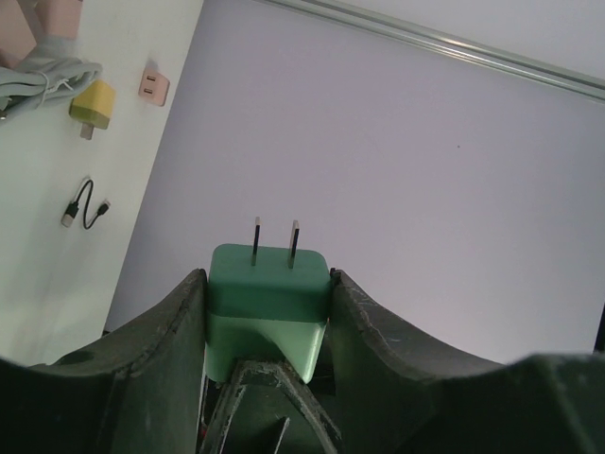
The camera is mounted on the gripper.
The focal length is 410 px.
[INFO] the spot at pixel (180, 184) distance from lens: 0.77 metres
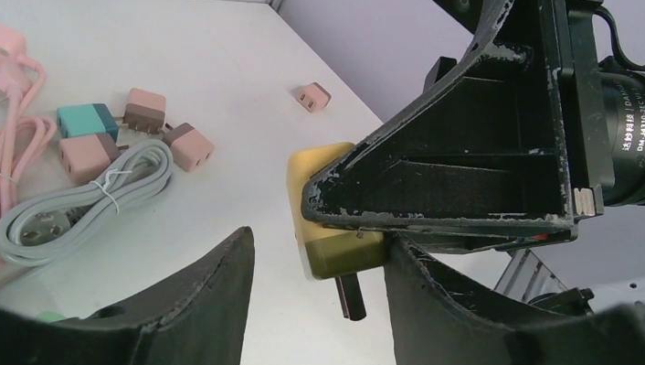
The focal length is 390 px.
[INFO] the spot at pixel (632, 25) distance from lens: 0.55 metres
